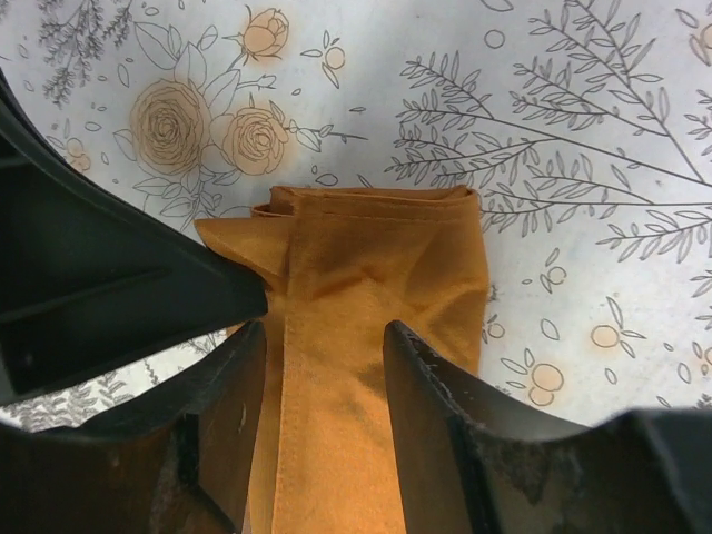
With respect to the fingers, the orange-brown napkin located at (365, 256) is located on the right.
The forward distance from the fingertips along the tool axis to the orange-brown napkin located at (365, 256) is 3.3 cm.
